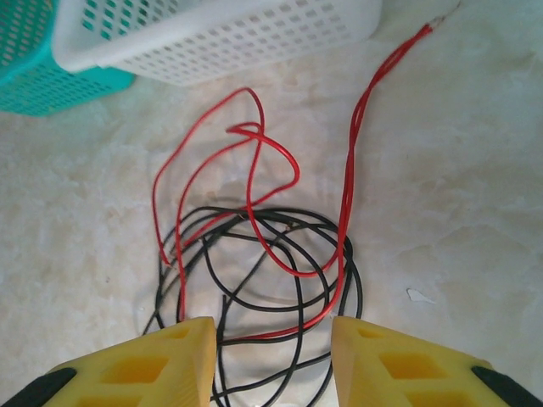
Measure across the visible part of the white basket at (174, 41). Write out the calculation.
Actual span ~ 22.2 cm
Edge pixels: (53, 42), (347, 42)
Span in pixels = 347 - 53 = 294 px
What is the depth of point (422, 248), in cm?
20.1
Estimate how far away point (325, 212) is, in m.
0.235
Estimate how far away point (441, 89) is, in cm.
21.5
